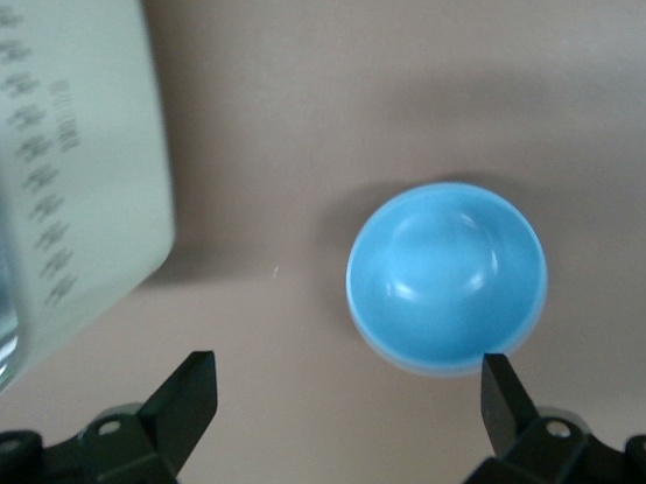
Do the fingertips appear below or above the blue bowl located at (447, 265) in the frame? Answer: below
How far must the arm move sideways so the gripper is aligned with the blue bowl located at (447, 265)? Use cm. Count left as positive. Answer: -6.4
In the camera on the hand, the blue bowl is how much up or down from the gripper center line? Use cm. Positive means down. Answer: -0.4
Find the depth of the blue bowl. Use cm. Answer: 34.5
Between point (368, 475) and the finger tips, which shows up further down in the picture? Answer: point (368, 475)
